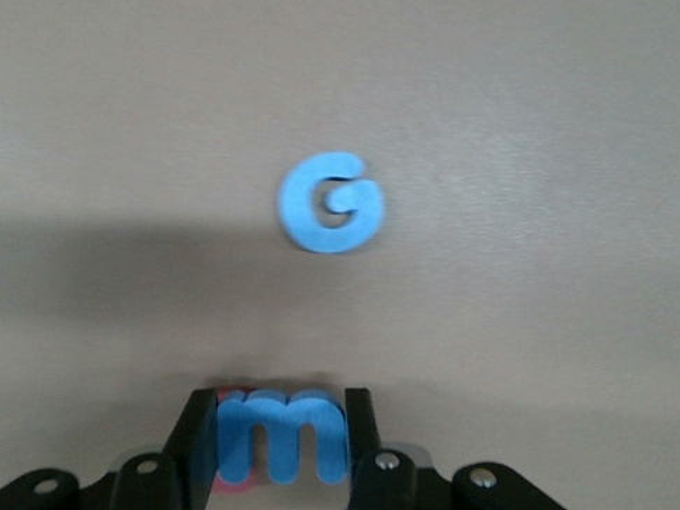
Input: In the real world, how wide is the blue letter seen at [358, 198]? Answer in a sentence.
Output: It measures about 0.031 meters.
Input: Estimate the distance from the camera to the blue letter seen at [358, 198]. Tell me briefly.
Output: Looks like 0.170 meters.
